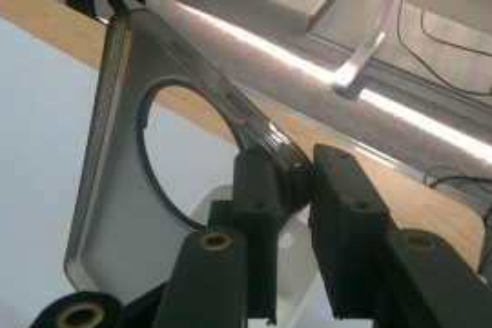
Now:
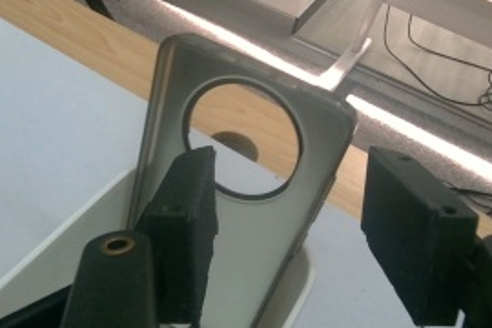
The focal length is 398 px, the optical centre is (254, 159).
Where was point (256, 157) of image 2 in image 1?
hidden
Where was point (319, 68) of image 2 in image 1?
[334, 64]
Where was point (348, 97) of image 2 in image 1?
[363, 92]
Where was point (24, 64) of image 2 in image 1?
hidden
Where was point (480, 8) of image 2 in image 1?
[490, 1]
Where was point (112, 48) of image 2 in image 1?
hidden
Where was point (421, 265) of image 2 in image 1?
on the gripper
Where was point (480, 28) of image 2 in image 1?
[490, 20]
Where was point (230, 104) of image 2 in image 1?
hidden
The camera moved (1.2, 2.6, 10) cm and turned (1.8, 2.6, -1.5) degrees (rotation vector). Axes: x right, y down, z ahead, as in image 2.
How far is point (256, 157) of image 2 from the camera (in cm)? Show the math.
In image 1: hidden, so can't triangulate
Depth by eye ≈ 36.3 cm
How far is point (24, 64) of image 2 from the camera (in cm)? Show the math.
In image 1: hidden, so can't triangulate
Depth by eye ≈ 35.9 cm
